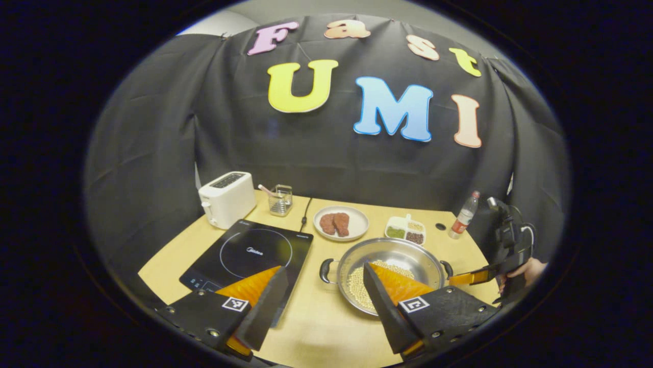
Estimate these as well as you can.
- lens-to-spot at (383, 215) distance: 0.688 metres
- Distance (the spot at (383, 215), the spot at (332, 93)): 0.667 metres
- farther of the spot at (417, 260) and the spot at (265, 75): the spot at (265, 75)
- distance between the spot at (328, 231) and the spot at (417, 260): 0.327 metres
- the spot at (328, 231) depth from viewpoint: 0.565 metres
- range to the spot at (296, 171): 0.809 metres
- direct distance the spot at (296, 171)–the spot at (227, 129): 0.507 metres
